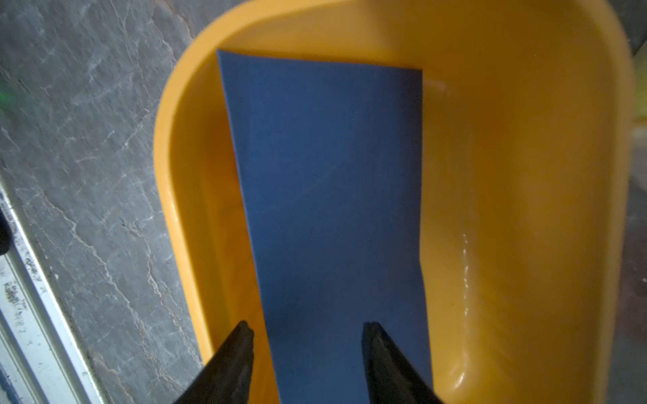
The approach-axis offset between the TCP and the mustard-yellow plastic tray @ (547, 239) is 1.0 inches.
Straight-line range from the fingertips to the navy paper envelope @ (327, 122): 3.2 inches.
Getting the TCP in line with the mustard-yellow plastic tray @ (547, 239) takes 4.2 inches to the right and 1.1 inches up.
